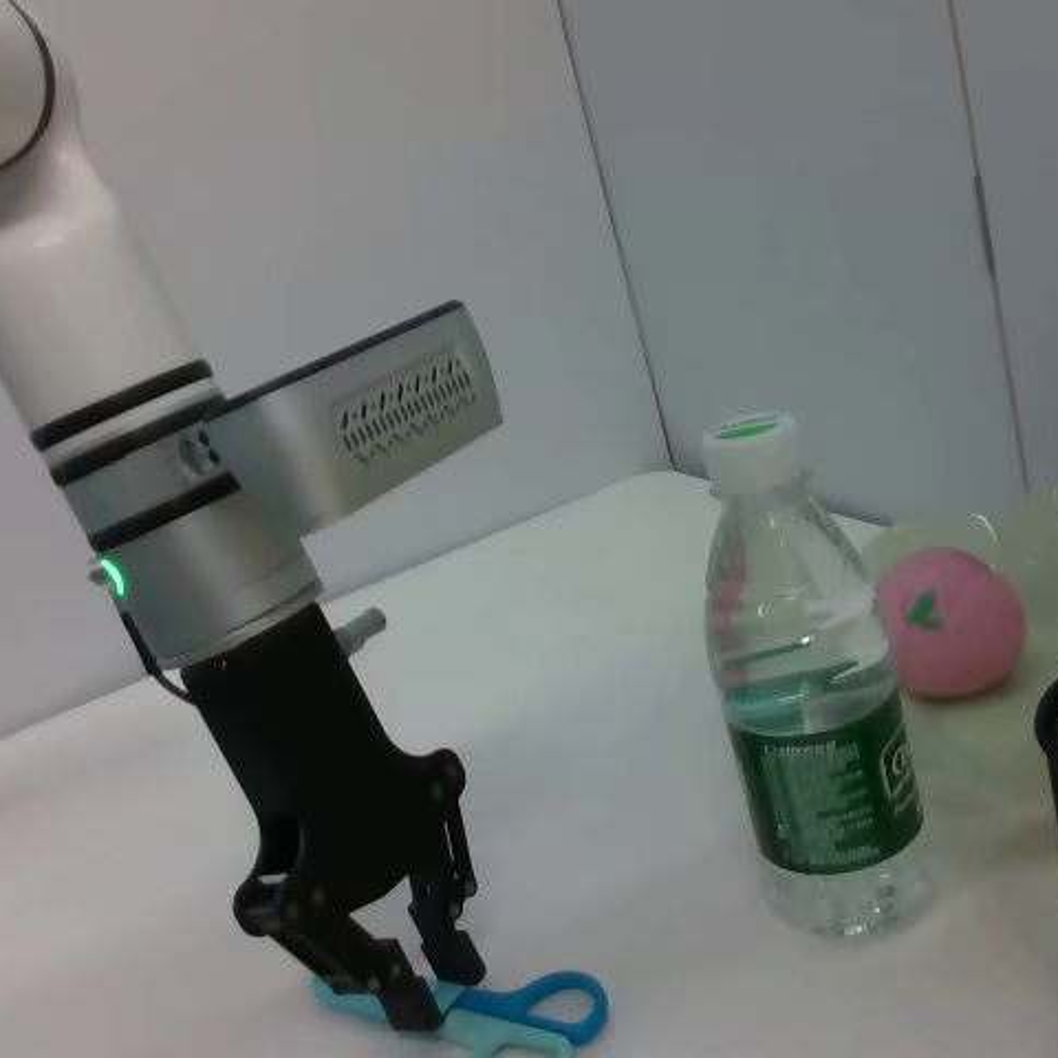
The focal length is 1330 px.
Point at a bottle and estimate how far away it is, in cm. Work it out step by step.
Pixel: (799, 644)
Endpoints: (743, 417), (866, 936)
Apparent size = sqrt((866 - 743)**2 + (936 - 417)**2) = 533 px
True size ~ 18.3 cm
Distance = focal length * true size / apparent size = 1330 * 18.3 / 533 = 45.7 cm
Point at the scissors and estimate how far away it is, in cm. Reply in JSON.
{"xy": [486, 1023], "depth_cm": 45.5}
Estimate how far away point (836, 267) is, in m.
0.744
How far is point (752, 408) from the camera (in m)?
0.887
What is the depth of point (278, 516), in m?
0.389
